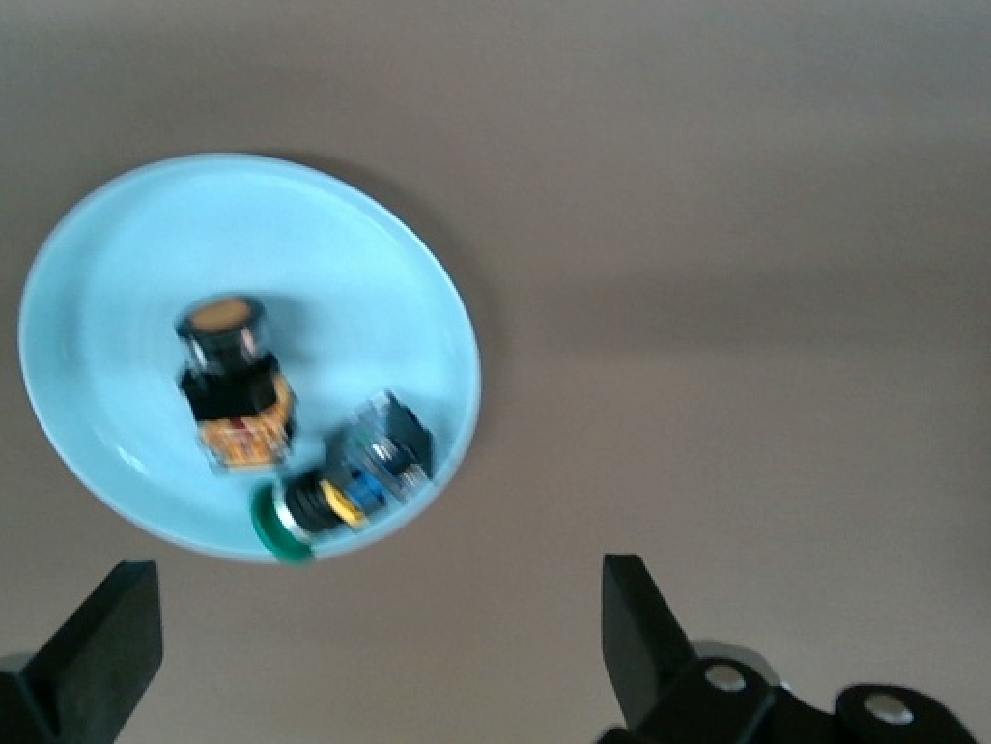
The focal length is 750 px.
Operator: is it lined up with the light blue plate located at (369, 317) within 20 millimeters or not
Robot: nope
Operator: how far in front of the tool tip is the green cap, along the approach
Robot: 152 millimeters
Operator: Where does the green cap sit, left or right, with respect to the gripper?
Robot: left
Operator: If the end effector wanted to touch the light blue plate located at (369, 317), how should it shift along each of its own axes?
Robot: left by 16 millimeters, up by 37 millimeters, forward by 152 millimeters
